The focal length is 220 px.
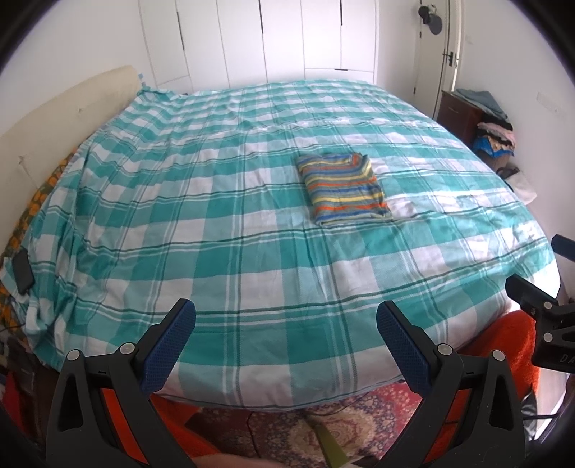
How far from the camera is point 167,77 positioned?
5.386ft

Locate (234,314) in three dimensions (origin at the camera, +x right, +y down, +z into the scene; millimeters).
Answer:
(-85, 132, 361)

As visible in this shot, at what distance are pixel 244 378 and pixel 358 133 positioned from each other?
839 millimetres

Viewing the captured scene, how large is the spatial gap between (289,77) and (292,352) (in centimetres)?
243.6

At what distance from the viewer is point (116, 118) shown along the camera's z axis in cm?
76.3

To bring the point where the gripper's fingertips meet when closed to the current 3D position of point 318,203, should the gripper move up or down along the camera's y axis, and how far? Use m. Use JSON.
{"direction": "up", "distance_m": 0.115}

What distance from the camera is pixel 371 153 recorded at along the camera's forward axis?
650 millimetres

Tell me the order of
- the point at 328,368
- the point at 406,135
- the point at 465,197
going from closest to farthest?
the point at 328,368
the point at 465,197
the point at 406,135

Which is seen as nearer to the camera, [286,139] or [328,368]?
[328,368]

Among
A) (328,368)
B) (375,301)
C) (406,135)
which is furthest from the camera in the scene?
(406,135)

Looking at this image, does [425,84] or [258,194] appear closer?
[258,194]

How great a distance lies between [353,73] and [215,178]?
2.264 m

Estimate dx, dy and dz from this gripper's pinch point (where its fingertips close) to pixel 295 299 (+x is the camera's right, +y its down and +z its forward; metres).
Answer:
(0.019, 0.071, 0.243)

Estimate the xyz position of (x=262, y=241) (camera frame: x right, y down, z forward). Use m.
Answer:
(-0.044, 0.007, 0.465)

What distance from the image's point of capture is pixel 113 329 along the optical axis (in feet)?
1.089

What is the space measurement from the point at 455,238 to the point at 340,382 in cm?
41.9

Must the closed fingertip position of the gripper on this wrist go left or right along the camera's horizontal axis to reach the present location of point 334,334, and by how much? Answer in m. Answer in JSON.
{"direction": "right", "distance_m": 0.080}

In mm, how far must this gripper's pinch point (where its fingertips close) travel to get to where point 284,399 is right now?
250

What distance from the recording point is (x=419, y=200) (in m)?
0.508

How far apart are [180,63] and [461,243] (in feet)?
8.557

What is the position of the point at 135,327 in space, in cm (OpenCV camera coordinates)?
(-29.2, 17.4, 33.9)

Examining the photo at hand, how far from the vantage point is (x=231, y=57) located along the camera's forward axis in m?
1.634

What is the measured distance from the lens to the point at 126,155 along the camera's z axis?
0.695m

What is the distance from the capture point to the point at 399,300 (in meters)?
0.345

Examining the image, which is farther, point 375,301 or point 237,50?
point 237,50

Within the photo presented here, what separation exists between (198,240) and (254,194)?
0.624 ft

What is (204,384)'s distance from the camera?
0.895 feet
